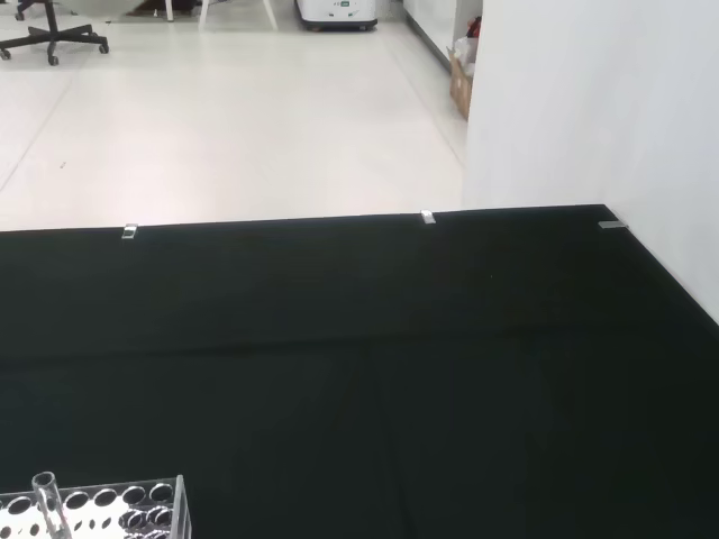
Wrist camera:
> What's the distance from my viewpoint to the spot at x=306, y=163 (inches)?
109.9 in
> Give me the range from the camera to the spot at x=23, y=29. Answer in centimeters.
387.6 cm
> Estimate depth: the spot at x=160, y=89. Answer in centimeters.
343.8 cm
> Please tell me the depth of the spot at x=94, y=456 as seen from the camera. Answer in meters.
0.720 m
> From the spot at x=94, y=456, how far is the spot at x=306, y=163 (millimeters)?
2165 mm
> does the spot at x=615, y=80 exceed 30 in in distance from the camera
yes
